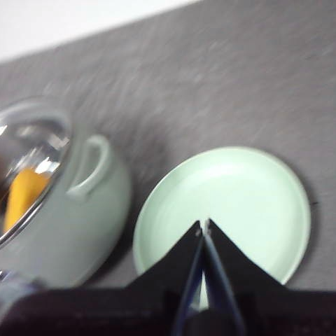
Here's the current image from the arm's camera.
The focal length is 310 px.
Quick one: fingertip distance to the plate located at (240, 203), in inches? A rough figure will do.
10 in

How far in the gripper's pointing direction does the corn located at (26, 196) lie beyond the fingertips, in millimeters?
242 mm

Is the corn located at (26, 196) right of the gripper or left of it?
left

